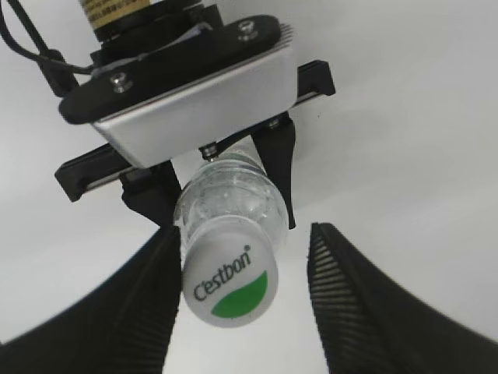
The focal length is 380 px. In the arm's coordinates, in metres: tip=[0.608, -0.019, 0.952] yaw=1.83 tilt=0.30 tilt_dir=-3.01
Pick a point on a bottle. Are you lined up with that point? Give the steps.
Bottle: pixel (236, 230)
Where the gripper would land: (247, 252)
Error right in the image ≈ -0.004 m
Error up in the image ≈ 0.008 m
Image right, in the arm's axes = (cos(yaw), sin(yaw)) = (cos(1.83), sin(1.83)) = (-0.256, 0.967)
Image up, in the arm's axes = (-sin(yaw), cos(yaw)) = (-0.967, -0.256)
Move = error right × image right + error up × image up = -0.004 × (-0.256, 0.967) + 0.008 × (-0.967, -0.256) = (-0.007, -0.006) m
Goal = tip + move = (0.608, -0.019) + (-0.007, -0.006) = (0.601, -0.025) m
Length of the move = √((-0.007)² + (-0.006)²) = 0.009 m
Lined up (within 0.02 m)? 0.009 < 0.02, so yes
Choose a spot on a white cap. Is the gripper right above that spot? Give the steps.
White cap: pixel (230, 273)
Where the gripper would land: (247, 252)
Error right in the image ≈ -0.006 m
Error up in the image ≈ -0.004 m
Image right, in the arm's axes = (cos(yaw), sin(yaw)) = (cos(1.83), sin(1.83)) = (-0.256, 0.967)
Image up, in the arm's axes = (-sin(yaw), cos(yaw)) = (-0.967, -0.256)
Move = error right × image right + error up × image up = -0.006 × (-0.256, 0.967) + (-0.004) × (-0.967, -0.256) = (0.005, -0.005) m
Goal = tip + move = (0.608, -0.019) + (0.005, -0.005) = (0.613, -0.024) m
Length of the move = √(0.005² + (-0.005)²) = 0.007 m
Lined up (within 0.02 m)? 0.007 < 0.02, so yes
